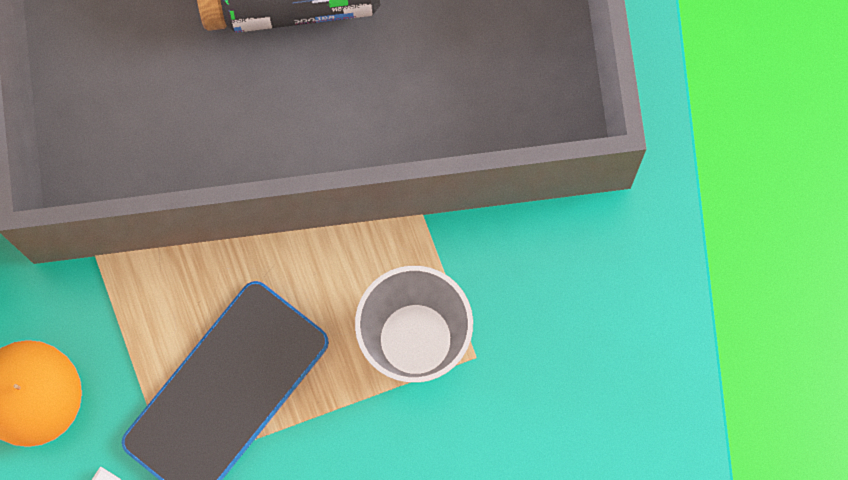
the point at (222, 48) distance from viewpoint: 149 centimetres
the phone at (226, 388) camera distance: 145 centimetres
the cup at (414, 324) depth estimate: 146 centimetres
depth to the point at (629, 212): 147 centimetres
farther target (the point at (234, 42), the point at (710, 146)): the point at (710, 146)
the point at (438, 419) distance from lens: 145 centimetres
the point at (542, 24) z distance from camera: 150 centimetres
